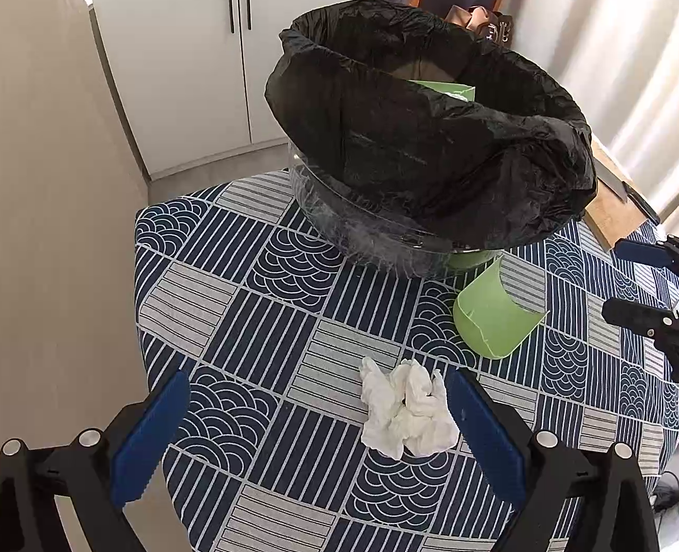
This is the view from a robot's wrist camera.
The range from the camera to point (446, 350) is 264 millimeters.
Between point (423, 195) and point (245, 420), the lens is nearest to point (423, 195).
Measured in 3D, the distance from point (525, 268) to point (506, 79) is 207 millimeters.
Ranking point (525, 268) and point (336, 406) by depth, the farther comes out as point (525, 268).
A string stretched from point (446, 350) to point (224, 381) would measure 187 millimeters.
